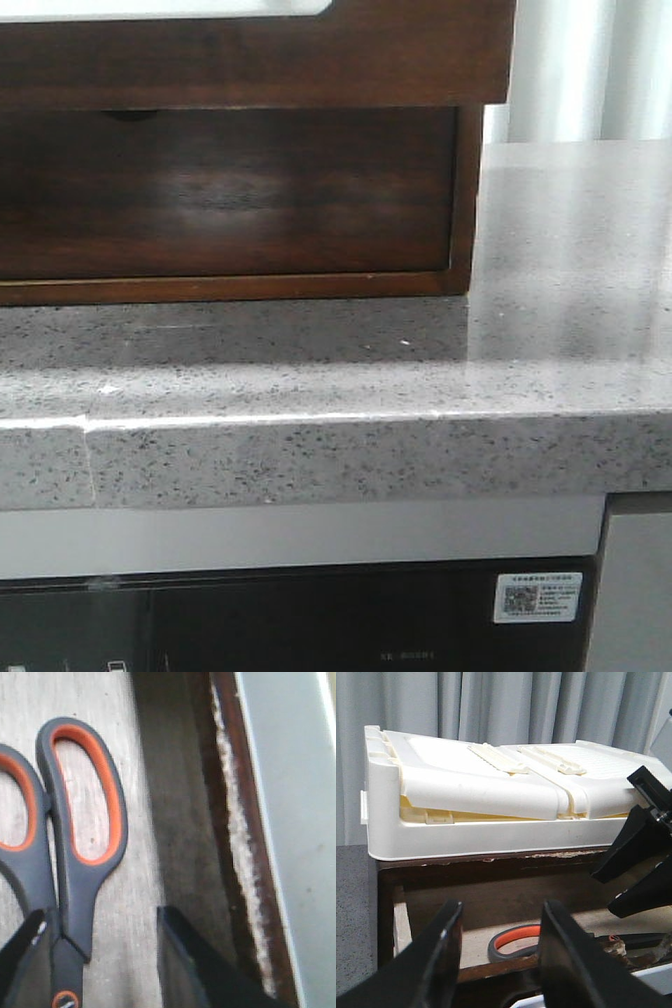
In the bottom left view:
Query: How far away is the scissors at (71, 902) from the hand's fingertips, in m?
Result: ~0.058 m
